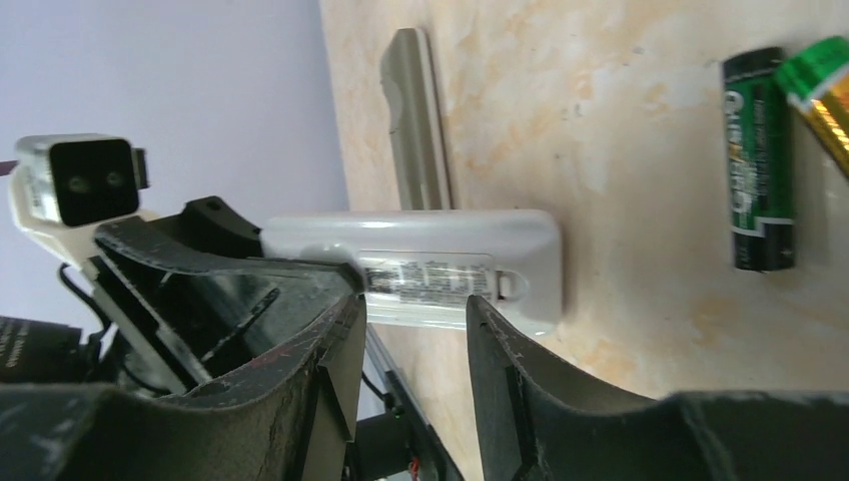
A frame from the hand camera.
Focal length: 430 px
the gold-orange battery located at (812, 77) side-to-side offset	right: 6.9 centimetres
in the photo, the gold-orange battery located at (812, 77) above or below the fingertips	above
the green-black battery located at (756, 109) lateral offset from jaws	right: 6.7 centimetres
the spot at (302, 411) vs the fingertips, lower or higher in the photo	lower
